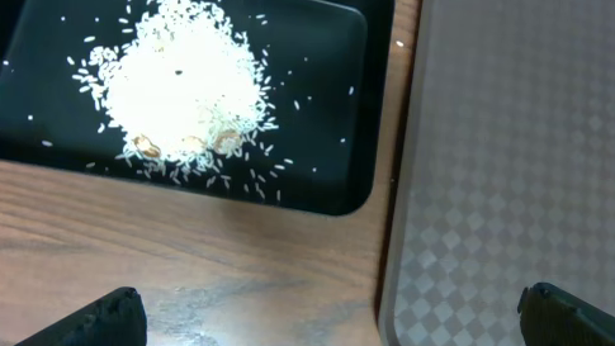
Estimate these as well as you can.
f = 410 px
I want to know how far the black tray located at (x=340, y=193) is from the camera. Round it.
Maybe 31 centimetres.
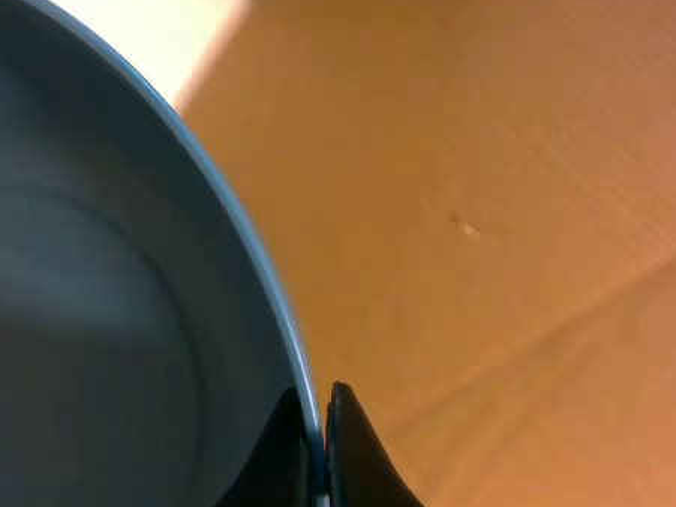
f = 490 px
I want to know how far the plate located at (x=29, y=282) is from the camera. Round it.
Maybe 13 centimetres.
